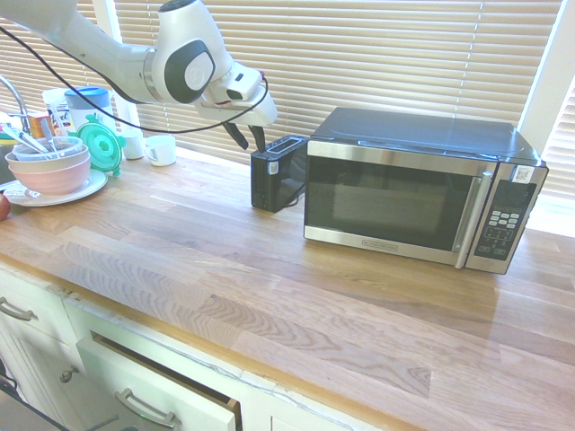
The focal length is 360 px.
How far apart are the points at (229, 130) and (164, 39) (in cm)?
27.8
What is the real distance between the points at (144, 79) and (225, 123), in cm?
24.3
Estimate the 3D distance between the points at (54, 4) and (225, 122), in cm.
42.3
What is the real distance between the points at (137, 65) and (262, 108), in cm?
22.6
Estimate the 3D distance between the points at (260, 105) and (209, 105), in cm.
14.3
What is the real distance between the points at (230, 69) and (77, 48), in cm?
24.5
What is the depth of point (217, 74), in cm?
64.8
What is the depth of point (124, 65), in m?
0.590
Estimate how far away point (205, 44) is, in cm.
58.3
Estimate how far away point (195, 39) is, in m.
0.576
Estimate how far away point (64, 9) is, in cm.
40.6
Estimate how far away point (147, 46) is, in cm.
58.6
